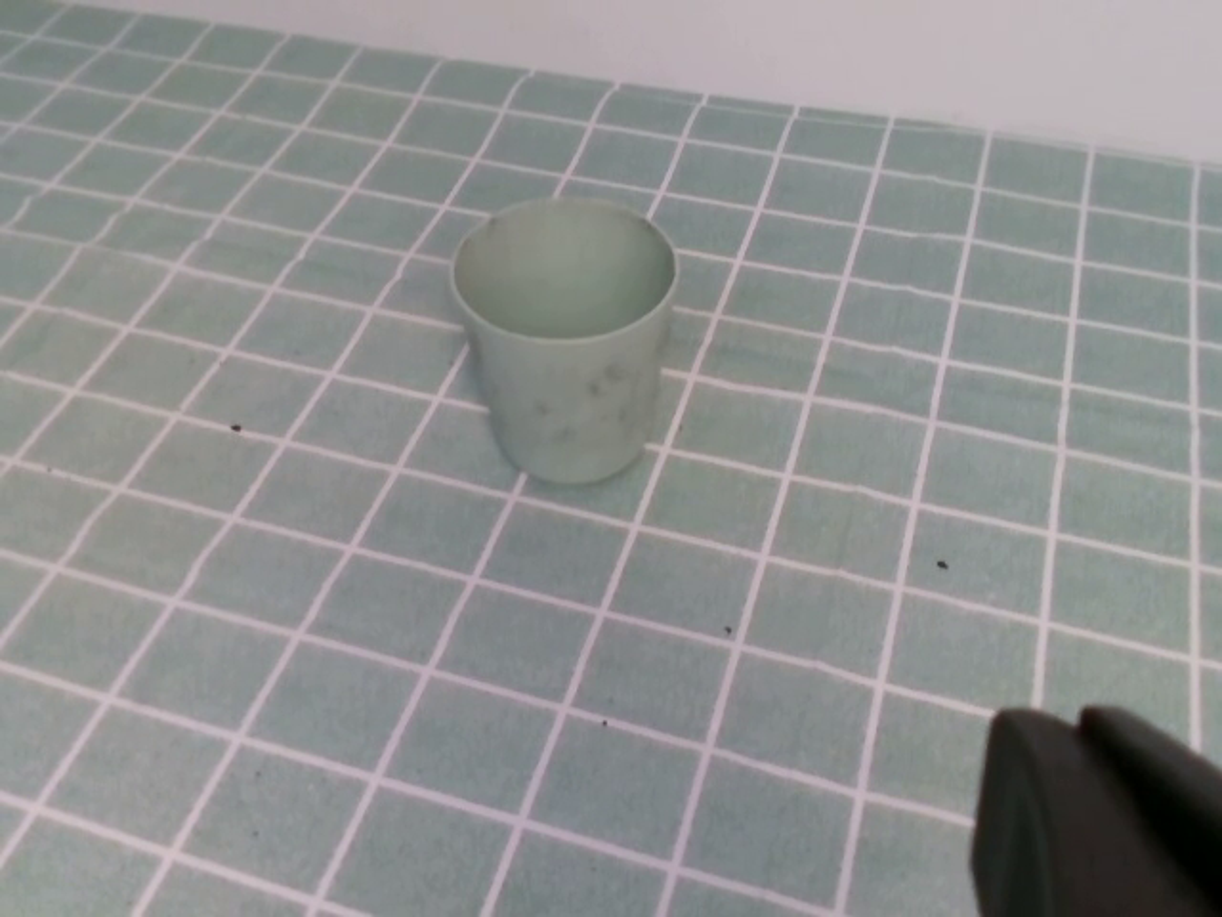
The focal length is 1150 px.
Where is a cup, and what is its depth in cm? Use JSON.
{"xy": [566, 365], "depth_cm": 37.4}
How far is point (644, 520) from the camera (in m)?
0.431
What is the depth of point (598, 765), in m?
0.368
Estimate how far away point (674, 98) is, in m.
0.614
